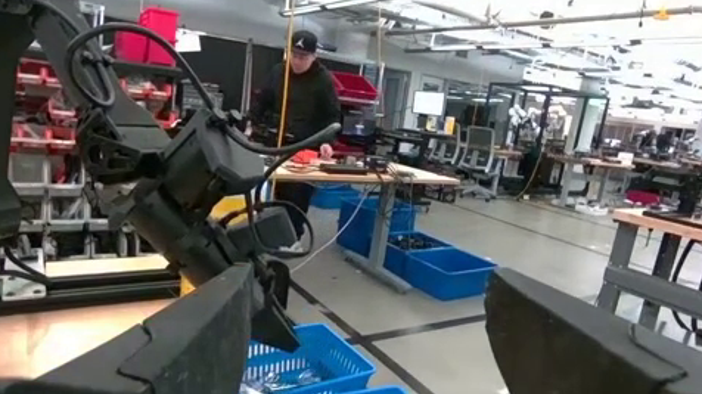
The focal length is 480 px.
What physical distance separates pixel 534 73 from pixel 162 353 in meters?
6.026

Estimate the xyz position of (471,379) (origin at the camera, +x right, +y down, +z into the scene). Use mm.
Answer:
(539, 828, 2188)

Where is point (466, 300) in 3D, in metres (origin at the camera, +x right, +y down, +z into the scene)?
(0.721, 0.650, 3.054)

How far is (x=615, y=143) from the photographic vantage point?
5213mm

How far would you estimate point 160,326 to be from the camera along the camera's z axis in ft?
0.233

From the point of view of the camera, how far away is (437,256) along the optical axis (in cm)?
325.1

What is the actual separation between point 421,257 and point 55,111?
7.357ft

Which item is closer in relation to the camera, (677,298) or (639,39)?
(677,298)

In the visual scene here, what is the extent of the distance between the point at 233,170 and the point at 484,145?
210.64 inches

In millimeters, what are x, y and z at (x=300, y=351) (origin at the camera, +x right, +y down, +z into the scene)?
(-62, 185, 566)

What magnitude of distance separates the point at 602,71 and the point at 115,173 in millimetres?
5872

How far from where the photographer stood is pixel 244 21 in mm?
5040

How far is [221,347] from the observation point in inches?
3.16

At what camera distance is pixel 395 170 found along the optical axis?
9.752ft

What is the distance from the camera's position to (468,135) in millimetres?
5431

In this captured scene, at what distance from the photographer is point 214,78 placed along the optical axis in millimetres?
4495

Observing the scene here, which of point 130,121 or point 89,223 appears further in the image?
point 89,223

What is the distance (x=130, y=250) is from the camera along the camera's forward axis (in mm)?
2213

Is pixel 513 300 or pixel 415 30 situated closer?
pixel 513 300

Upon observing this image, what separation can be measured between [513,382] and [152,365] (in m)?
0.066

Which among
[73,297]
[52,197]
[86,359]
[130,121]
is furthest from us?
[52,197]

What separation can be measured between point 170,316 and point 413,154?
482.6 cm

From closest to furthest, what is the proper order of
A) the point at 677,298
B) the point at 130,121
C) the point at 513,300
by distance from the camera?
the point at 513,300 → the point at 130,121 → the point at 677,298
